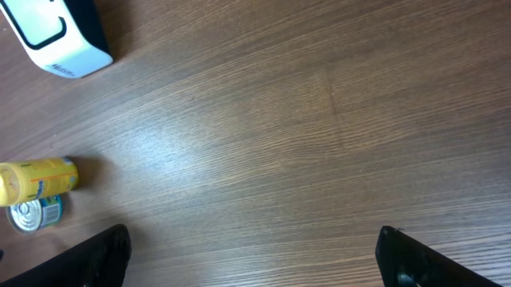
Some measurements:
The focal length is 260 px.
What's the approach-axis offset to the yellow bottle from the fingertips in centimeters? Answer in JSON. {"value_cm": 21.6}
How far do the fingertips need to slide left or right to match up with the yellow bottle in centimeters? Answer in JSON. Positive means right. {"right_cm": -29.2}
